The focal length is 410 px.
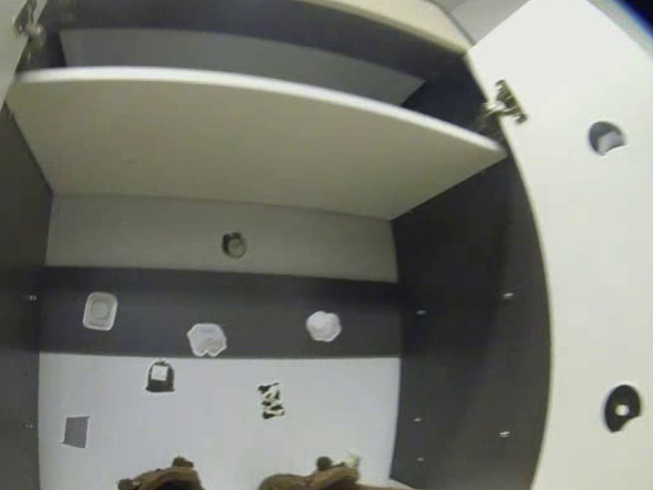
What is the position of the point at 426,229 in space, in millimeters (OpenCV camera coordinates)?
(135, -28, 531)

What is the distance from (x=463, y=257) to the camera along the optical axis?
462 millimetres

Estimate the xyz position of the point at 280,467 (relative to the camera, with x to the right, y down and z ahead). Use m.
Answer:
(-0.036, 0.307, 0.433)

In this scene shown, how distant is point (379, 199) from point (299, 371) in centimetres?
26.4

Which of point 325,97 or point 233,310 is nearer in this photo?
point 325,97

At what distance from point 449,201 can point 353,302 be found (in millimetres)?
195

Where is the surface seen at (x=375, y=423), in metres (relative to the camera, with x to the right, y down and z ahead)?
(0.084, 0.262, 0.507)

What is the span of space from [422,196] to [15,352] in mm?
500

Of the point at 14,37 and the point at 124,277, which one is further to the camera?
the point at 124,277

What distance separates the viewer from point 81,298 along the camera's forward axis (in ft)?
1.247

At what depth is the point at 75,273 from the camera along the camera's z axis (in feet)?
1.262

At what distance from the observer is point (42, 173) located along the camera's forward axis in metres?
0.356

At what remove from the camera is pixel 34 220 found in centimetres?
33.3

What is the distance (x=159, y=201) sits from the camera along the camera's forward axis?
45.6 cm

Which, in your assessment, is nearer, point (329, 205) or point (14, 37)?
point (14, 37)

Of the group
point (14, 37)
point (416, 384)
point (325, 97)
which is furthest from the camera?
point (416, 384)

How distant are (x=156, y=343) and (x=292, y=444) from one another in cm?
22.4

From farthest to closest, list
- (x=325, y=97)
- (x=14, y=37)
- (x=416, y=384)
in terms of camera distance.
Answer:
(x=416, y=384)
(x=325, y=97)
(x=14, y=37)

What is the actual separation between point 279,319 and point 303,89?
29.6cm

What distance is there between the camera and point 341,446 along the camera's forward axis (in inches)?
18.76

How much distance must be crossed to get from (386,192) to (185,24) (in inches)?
12.51

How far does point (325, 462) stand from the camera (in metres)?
0.363

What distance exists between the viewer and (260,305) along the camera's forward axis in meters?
0.472
